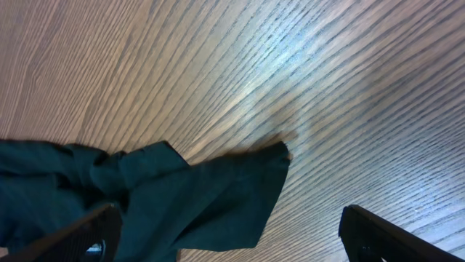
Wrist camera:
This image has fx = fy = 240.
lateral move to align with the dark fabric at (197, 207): left by 3.2 centimeters
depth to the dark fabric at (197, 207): 23.0 centimeters
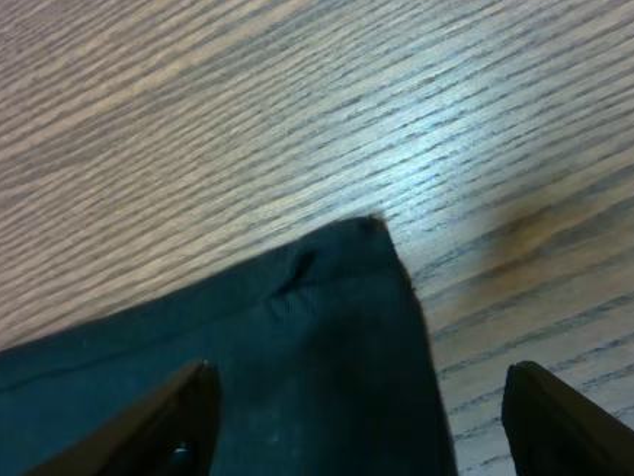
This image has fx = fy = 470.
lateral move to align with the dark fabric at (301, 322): left by 2.0 centimeters
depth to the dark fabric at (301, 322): 15.8 centimeters
